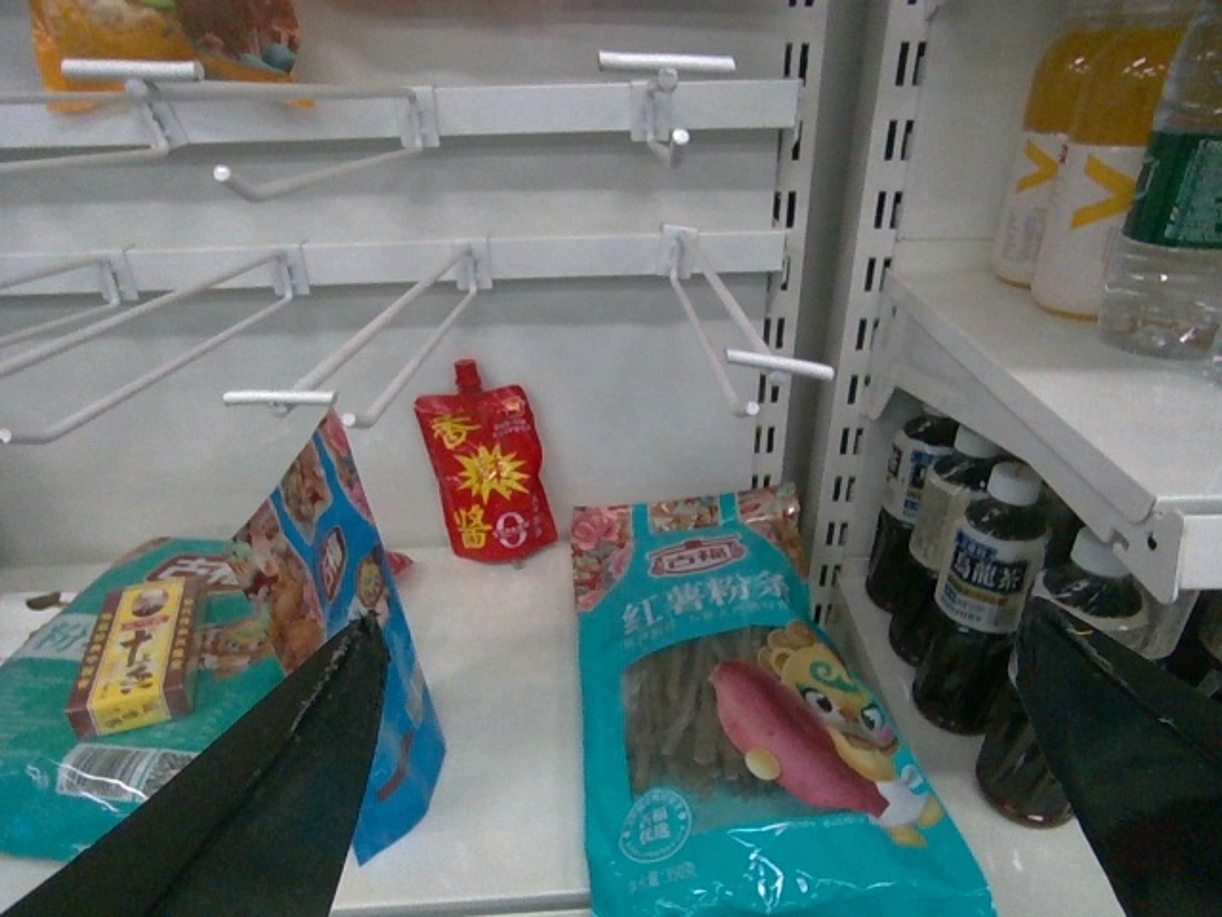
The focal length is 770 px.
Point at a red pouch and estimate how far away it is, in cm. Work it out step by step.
Pixel: (485, 470)
Endpoints: (460, 362), (513, 561)
Apparent span = sqrt((513 - 460)^2 + (561 - 362)^2) = 206 px
Actual span ≈ 17.7 cm
Depth = focal length * actual span / apparent span = 770 * 17.7 / 206 = 66.2 cm
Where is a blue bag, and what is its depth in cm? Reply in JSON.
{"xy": [403, 711], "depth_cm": 44.2}
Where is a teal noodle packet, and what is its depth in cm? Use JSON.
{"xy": [757, 725], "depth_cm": 44.5}
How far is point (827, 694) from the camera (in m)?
0.477
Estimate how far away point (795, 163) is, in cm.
56.2
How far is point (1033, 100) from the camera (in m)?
0.497
